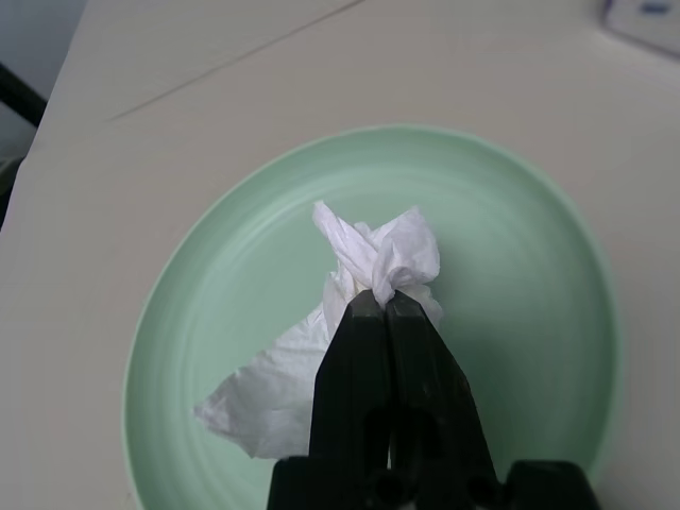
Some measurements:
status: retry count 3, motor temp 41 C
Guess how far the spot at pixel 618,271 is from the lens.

approx. 16.0 cm

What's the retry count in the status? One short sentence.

The retry count is 3.

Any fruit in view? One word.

No

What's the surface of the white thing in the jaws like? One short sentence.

It's crumpled and wrinkled.

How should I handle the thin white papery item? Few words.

Grip lightly, it tears easily

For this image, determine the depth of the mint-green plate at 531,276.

approx. 16.5 cm

